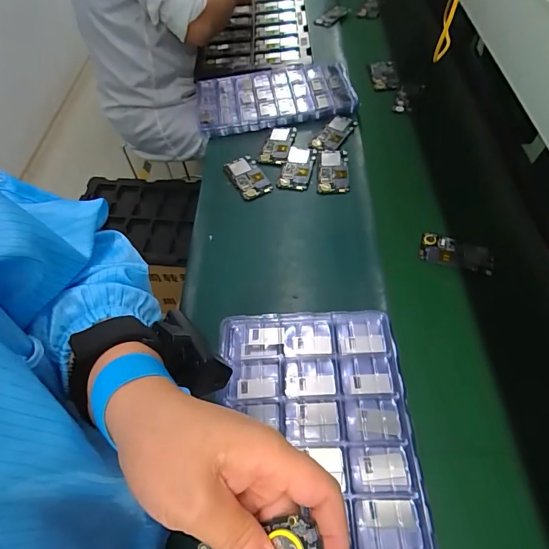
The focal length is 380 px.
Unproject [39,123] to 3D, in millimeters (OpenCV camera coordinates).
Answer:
(-783, -501, 1260)

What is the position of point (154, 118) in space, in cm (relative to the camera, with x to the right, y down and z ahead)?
(-32.0, -41.6, 101.0)

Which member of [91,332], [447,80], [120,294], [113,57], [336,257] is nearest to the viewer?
[91,332]

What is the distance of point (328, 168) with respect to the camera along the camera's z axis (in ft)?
2.46

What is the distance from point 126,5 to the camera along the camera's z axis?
0.76 metres

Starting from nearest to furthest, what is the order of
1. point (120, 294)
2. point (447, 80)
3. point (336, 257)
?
point (120, 294) → point (336, 257) → point (447, 80)

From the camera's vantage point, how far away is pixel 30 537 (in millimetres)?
175

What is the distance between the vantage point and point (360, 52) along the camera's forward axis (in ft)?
2.86

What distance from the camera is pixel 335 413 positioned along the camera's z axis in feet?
1.33

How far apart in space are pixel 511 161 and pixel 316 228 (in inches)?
14.82

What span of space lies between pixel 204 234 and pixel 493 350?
526 millimetres

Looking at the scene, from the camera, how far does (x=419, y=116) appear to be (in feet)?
2.64

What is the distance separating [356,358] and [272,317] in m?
0.11

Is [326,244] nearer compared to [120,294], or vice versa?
[120,294]

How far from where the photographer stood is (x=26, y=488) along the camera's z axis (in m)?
0.17

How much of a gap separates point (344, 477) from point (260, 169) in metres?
0.58

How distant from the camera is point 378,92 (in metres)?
0.83

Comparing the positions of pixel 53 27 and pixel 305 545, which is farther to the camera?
pixel 53 27

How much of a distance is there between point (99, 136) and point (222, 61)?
23.75 inches

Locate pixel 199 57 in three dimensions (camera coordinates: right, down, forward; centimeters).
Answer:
(-17.5, -50.7, 88.4)

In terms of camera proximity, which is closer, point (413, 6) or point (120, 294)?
point (120, 294)

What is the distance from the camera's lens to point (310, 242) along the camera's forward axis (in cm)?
67.5

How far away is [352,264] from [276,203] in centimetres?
19.7
